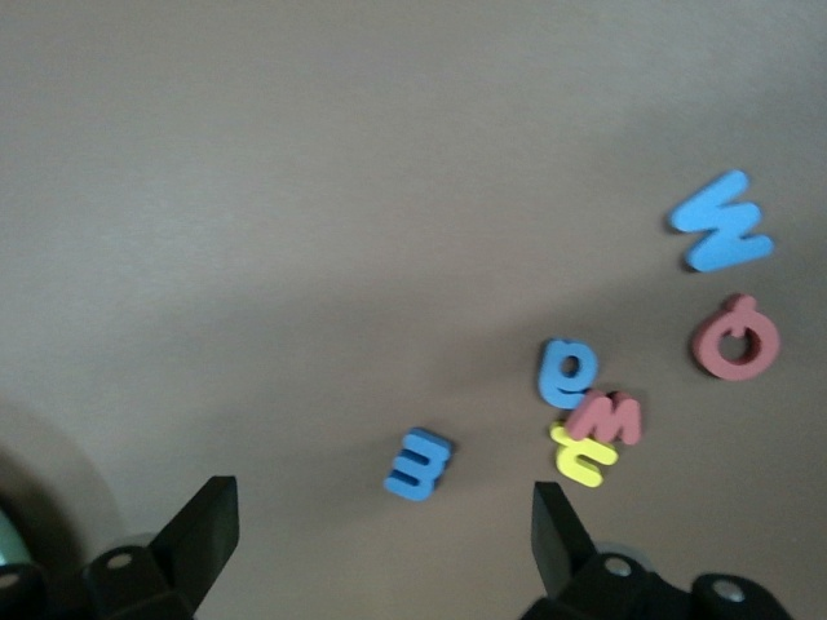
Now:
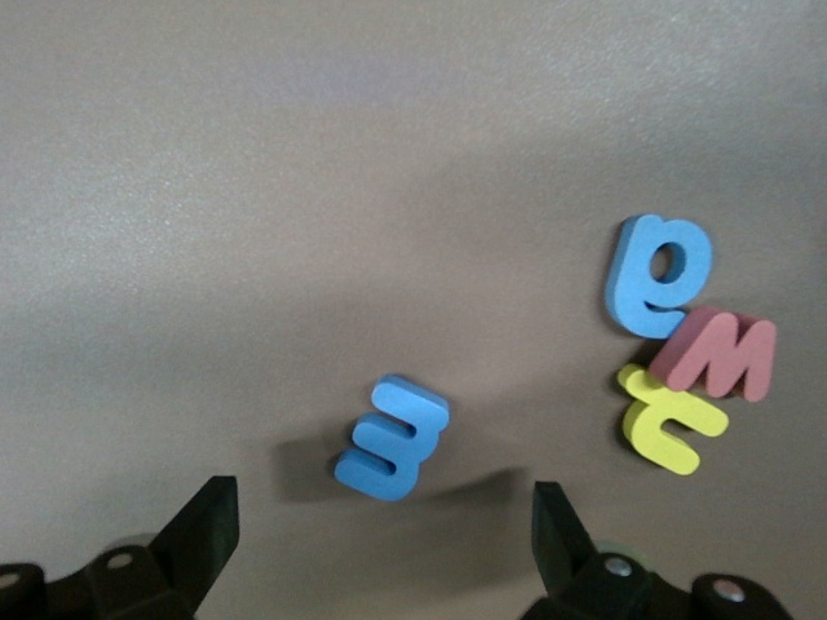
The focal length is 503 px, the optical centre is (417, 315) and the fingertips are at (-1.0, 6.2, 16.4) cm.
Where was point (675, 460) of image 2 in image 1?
[586, 478]
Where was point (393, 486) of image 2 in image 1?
[417, 492]
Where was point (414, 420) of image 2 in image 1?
[428, 455]
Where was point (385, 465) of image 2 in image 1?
[412, 480]
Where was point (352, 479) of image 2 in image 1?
[393, 488]
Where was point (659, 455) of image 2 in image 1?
[576, 475]
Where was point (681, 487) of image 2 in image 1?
[593, 494]
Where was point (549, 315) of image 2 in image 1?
[506, 395]
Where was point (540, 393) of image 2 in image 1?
[505, 439]
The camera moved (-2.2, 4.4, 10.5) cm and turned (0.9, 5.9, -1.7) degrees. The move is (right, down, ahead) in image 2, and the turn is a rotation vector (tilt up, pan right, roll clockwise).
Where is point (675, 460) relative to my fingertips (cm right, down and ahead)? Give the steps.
Match in image 1: (586, 478)
Lens distortion: small
Without the rotation = (586, 478) rotated by (-0.9, -5.9, 1.7) degrees = (526, 486)
Shift in x = 526 − 675 = -149 px
Pixels from centre = 526 − 417 = 109 px
Depth = (focal length × move right − pixels from centre × move ahead) ÷ shift = (503 × (-2.2) − 109 × 10.5) ÷ (-149) = (-1106.6 − 1144.5) ÷ (-149) = -2251.1 ÷ (-149) = 15.1 cm
Right of the camera = (x − centre x) × depth ÷ focal length = (675 − 417) × 15.1 ÷ 503 = 7.7 cm
Down from the camera = (y − centre y) × depth ÷ focal length = (460 − 315) × 15.1 ÷ 503 = 4.4 cm
Offset = (right, down, depth) − fingertips = (7.7, 4.4, 15.1) − (-1.0, 6.2, 16.4) = (8.7, -1.8, -1.3) cm
Would the fingertips close on that exact spot? no
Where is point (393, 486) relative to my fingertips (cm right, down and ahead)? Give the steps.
Match in image 1: (417, 492)
Lens distortion: small
Without the rotation = (417, 492) rotated by (-0.9, -5.9, 1.7) degrees = (359, 501)
Shift in x = 359 − 393 = -34 px
Pixels from centre = 359 − 417 = -58 px
Depth = (focal length × move right − pixels from centre × move ahead) ÷ shift = (503 × (-2.2) − (-58) × 10.5) ÷ (-34) = (-1106.6 − (-609)) ÷ (-34) = -497.6 ÷ (-34) = 14.6 cm
Right of the camera = (x − centre x) × depth ÷ focal length = (393 − 417) × 14.6 ÷ 503 = -0.7 cm
Down from the camera = (y − centre y) × depth ÷ focal length = (486 − 315) × 14.6 ÷ 503 = 5.0 cm
Offset = (right, down, depth) − fingertips = (-0.7, 5.0, 14.6) − (-1.0, 6.2, 16.4) = (0.3, -1.2, -1.8) cm
Would the fingertips close on that exact spot? maybe
